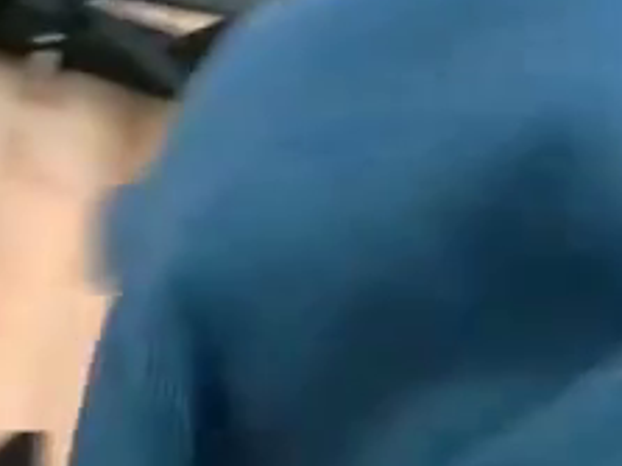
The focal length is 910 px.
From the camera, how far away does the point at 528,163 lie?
0.080 m

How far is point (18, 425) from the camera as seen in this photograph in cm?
34.2

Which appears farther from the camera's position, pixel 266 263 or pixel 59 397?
pixel 59 397

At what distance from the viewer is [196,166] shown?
8.9cm

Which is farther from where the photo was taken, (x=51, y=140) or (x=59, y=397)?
(x=51, y=140)

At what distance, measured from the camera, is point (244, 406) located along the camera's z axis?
3.36 inches

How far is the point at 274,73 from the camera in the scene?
0.089 metres

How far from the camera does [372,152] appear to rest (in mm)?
83

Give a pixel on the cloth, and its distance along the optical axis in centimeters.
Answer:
(514, 364), 8.2 centimeters

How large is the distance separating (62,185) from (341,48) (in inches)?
16.64

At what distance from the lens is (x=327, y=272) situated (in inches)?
3.26

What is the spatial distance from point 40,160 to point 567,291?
1.486 ft

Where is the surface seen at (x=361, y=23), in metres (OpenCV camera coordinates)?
(0.004, -0.019, 0.087)

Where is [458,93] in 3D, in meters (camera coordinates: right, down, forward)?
(0.012, -0.012, 0.083)

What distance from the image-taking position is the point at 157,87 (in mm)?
602

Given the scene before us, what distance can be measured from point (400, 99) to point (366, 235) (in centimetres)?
1.2

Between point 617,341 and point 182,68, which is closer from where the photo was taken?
point 617,341
